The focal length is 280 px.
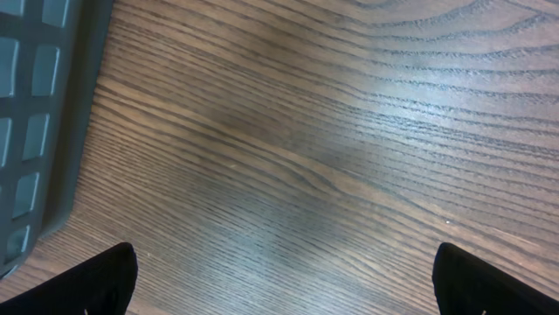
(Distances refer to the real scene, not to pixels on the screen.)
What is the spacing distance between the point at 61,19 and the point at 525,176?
0.910ft

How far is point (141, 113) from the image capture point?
0.201m

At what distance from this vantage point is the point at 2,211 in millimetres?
149

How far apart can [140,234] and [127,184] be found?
0.135ft

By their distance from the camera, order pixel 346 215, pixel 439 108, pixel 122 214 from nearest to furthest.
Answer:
pixel 439 108
pixel 346 215
pixel 122 214

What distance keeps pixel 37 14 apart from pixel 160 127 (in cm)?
8.7

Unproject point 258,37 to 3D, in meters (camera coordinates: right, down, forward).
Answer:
(-0.015, -0.077, 0.180)

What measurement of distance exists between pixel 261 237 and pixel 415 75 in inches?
5.79

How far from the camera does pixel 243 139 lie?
0.194 m

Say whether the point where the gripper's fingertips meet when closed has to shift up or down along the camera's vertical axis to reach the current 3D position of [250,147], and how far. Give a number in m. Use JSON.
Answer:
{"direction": "up", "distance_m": 0.041}

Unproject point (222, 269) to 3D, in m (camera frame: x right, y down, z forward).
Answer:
(-0.045, 0.084, 0.214)

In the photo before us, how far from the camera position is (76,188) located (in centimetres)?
22.0

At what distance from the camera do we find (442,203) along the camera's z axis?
18.2cm

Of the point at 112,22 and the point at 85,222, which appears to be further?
the point at 85,222

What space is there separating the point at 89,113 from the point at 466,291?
0.240m

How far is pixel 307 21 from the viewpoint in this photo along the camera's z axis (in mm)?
174

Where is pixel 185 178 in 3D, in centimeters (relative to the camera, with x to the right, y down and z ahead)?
(-6.9, 1.4, 20.5)

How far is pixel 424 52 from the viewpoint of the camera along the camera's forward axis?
16.8 cm

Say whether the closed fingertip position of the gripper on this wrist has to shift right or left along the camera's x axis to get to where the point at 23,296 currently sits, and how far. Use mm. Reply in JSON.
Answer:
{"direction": "left", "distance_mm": 56}

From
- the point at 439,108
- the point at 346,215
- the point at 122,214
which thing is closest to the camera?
the point at 439,108

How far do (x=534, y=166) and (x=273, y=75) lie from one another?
16.9cm

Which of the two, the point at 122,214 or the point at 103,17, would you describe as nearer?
the point at 103,17

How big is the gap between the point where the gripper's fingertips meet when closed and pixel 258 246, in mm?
116

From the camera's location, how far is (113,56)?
19.7 centimetres

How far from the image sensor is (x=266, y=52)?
0.594ft

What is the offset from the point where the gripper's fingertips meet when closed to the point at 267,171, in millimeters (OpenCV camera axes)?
(-8, -25, 100)

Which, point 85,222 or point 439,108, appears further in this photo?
point 85,222
